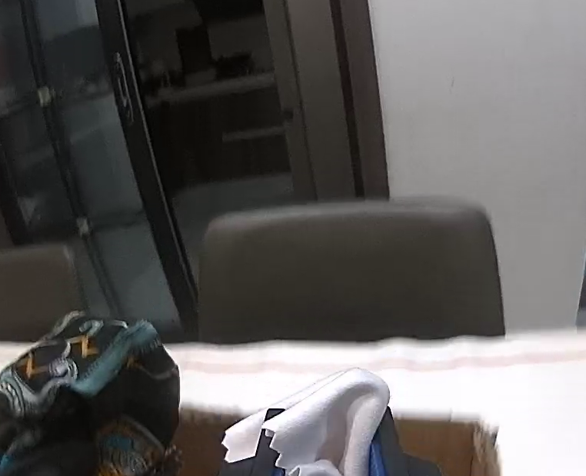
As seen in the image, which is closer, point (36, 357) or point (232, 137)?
point (36, 357)

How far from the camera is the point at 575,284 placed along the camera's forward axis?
49.98 inches

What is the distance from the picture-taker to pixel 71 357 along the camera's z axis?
144 millimetres

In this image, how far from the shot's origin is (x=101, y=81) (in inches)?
55.22

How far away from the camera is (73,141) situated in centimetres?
152.0

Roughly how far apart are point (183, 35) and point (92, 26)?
2194mm

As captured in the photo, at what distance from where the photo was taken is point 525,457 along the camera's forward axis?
12.47 inches

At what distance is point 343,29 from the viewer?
1.123 meters

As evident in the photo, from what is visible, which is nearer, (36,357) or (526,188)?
(36,357)

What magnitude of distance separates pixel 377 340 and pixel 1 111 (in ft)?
5.474

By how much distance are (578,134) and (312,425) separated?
1.279 meters

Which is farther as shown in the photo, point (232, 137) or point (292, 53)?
point (232, 137)

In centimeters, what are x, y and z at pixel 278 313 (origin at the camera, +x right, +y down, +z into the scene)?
(-1.8, 9.2, 57.5)

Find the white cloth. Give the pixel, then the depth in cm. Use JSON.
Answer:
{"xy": [331, 461], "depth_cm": 10.6}

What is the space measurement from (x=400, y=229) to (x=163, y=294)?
1.390m

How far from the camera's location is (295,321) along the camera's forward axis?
570 mm

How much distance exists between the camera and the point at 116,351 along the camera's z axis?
5.96 inches

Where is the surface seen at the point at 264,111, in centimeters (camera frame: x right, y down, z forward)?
(-20.6, -87.9, 322.1)
